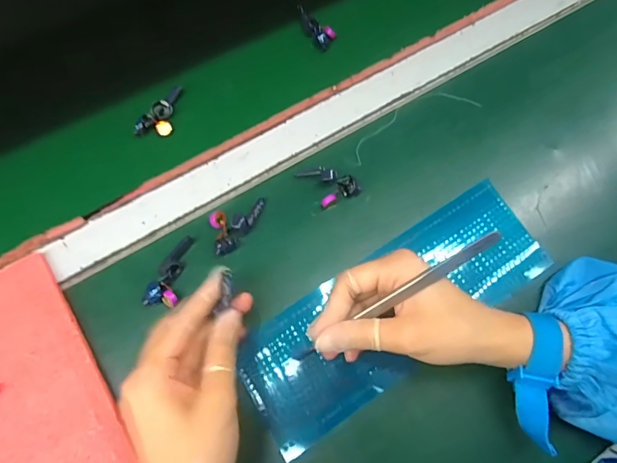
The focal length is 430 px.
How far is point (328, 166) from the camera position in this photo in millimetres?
357

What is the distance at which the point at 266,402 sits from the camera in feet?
1.005

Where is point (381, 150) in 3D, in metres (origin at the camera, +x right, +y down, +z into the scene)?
(0.063, -0.070, 0.365)

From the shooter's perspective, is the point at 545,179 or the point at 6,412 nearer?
the point at 6,412

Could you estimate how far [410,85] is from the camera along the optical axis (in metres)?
0.384

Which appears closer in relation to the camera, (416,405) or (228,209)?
(416,405)

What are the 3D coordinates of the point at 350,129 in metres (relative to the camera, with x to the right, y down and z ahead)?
(0.037, -0.090, 0.373)

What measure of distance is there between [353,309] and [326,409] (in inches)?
2.80

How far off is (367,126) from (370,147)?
0.021m

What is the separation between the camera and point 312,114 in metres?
0.376

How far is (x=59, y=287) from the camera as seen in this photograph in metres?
0.332

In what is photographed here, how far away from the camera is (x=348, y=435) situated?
0.307m

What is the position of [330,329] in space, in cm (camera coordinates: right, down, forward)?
(1.4, 5.9, 27.0)

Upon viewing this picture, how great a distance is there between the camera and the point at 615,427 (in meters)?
0.270

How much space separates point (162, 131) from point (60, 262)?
0.129 metres

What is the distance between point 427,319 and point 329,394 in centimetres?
9.9

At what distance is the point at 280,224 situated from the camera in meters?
0.350

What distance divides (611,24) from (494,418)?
0.389 meters

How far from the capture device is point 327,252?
0.348 metres

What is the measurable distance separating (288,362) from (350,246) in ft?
0.321

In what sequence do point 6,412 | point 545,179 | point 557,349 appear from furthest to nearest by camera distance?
point 545,179 > point 6,412 > point 557,349

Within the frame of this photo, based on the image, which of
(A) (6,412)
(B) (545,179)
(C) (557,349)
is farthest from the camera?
(B) (545,179)
